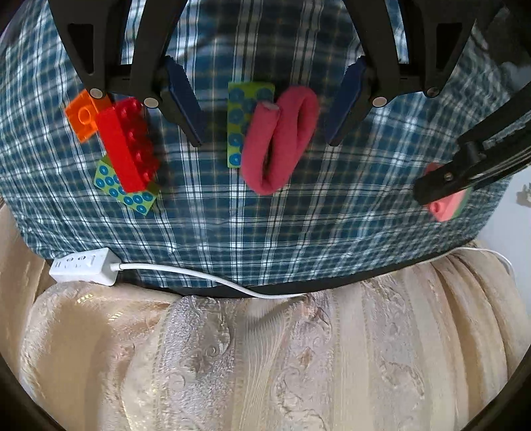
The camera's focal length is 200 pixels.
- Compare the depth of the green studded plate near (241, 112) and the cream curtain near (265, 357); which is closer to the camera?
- The green studded plate
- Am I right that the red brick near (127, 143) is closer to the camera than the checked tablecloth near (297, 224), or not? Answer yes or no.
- Yes
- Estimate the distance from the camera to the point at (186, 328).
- 0.205m
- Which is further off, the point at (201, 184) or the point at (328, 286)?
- The point at (328, 286)
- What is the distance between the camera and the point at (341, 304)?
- 0.300m
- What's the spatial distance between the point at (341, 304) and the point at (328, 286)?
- 0.042m
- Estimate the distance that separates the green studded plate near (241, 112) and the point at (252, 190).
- 0.076m
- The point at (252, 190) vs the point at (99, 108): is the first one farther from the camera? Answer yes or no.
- Yes
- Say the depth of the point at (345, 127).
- 0.086m
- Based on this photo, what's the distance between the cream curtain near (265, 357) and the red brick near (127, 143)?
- 0.275m
